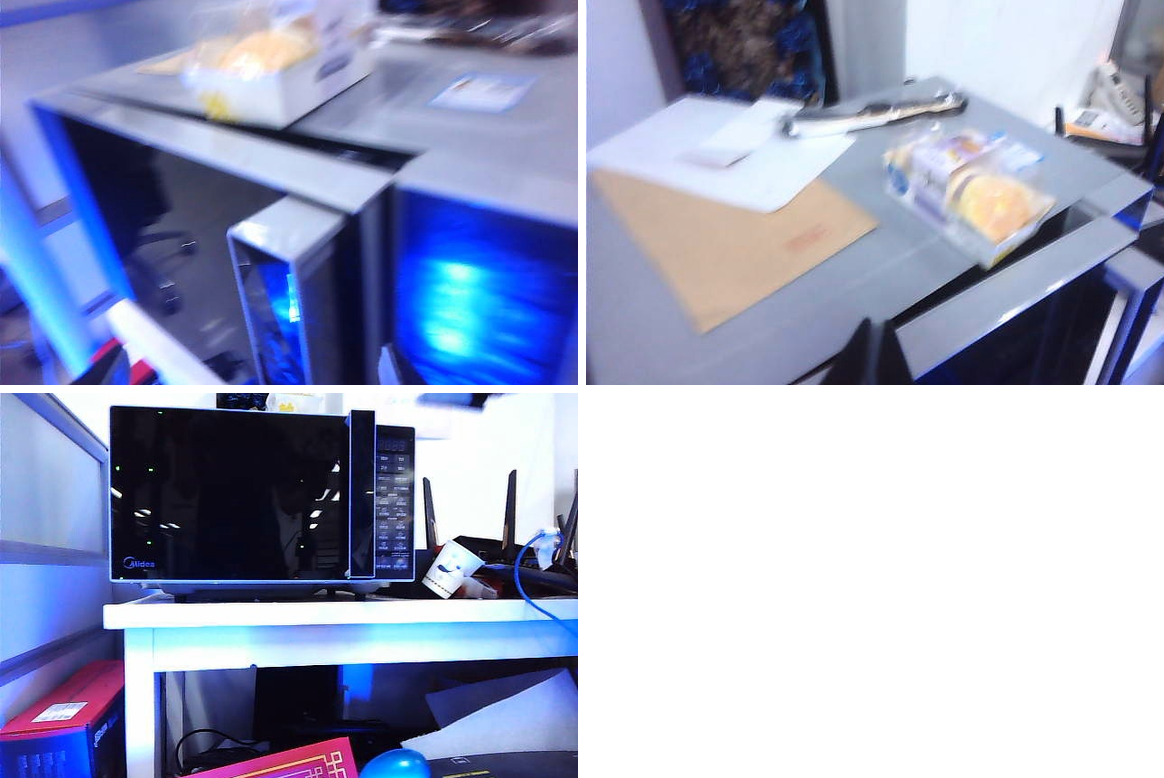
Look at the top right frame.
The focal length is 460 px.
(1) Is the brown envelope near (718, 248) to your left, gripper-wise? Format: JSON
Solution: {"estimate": true}
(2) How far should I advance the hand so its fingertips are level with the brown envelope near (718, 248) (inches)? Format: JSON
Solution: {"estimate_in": 7.8}
